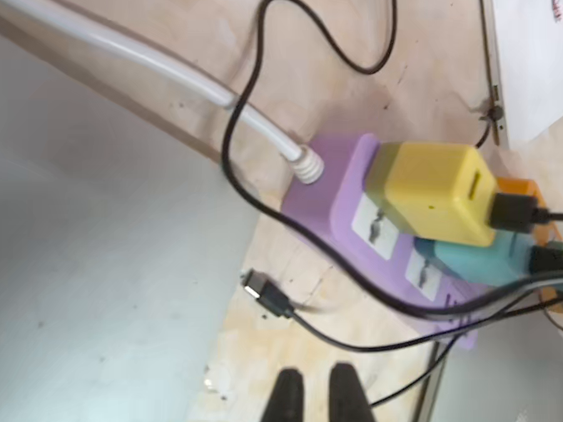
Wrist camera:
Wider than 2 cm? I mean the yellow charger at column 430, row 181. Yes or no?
Yes.
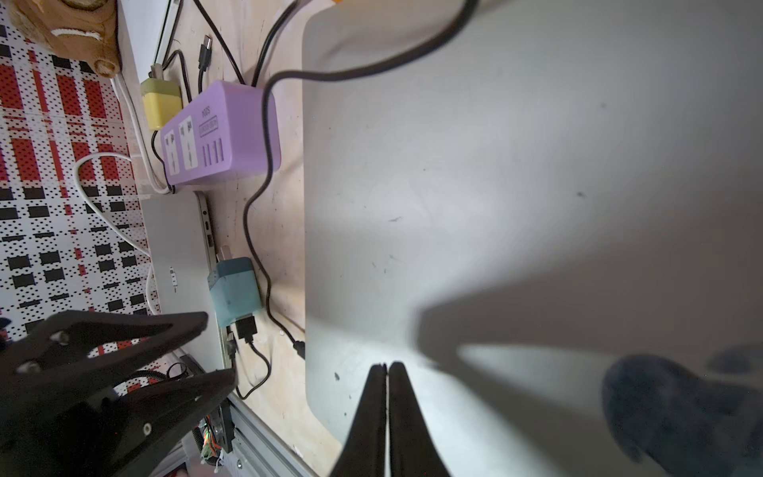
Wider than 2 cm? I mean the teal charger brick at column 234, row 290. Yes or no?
Yes.
